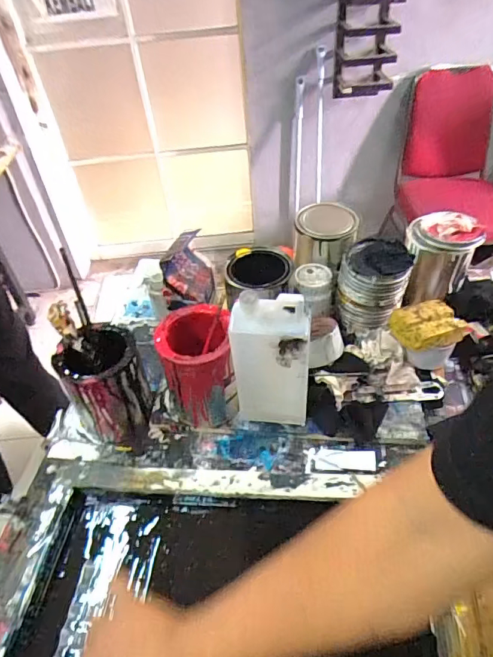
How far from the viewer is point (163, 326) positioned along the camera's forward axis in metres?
0.611

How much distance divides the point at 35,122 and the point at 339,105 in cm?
127.0

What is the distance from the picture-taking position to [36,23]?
1.666 m

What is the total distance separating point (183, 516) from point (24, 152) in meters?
1.779

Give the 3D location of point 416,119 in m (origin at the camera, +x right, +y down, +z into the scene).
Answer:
(0.764, -0.936, 2.000)

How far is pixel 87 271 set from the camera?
2.443 meters

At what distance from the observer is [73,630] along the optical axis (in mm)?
482

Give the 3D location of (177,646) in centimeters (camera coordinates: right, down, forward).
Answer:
(-5.7, 26.7, 37.4)

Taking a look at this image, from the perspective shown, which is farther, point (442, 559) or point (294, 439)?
point (294, 439)

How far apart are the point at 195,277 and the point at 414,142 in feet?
6.106

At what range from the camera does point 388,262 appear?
691 mm

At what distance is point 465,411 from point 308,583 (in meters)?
0.441

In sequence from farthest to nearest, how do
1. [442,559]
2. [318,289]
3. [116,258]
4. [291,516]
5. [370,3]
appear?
[116,258] → [370,3] → [318,289] → [291,516] → [442,559]

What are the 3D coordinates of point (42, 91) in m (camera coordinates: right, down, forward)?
(-0.859, -0.998, 1.879)

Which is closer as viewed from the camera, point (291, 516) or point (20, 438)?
point (291, 516)

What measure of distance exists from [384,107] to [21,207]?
1635mm

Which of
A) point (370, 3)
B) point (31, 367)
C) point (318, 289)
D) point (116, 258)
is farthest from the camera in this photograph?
point (116, 258)

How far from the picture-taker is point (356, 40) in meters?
1.578

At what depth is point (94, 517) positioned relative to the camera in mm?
568

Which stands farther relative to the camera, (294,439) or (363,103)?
(363,103)

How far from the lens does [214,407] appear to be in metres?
0.635

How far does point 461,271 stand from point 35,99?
185.3 centimetres

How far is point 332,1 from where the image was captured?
171.9cm
